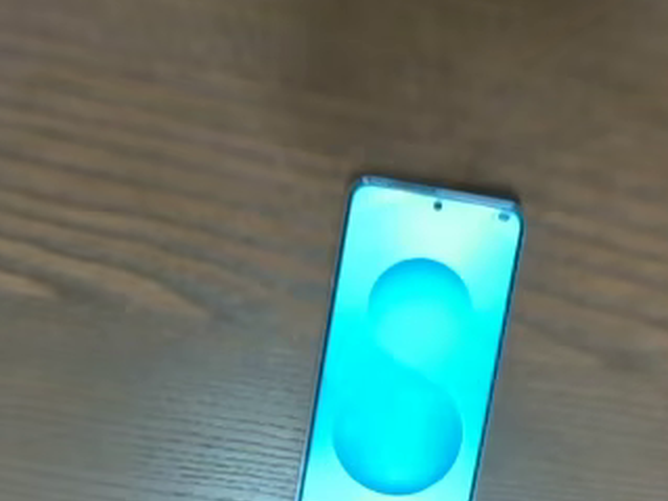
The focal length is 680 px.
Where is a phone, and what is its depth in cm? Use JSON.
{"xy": [432, 237], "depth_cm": 26.3}
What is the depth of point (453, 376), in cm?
26.8
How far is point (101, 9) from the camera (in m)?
0.257
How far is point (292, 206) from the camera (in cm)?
26.8
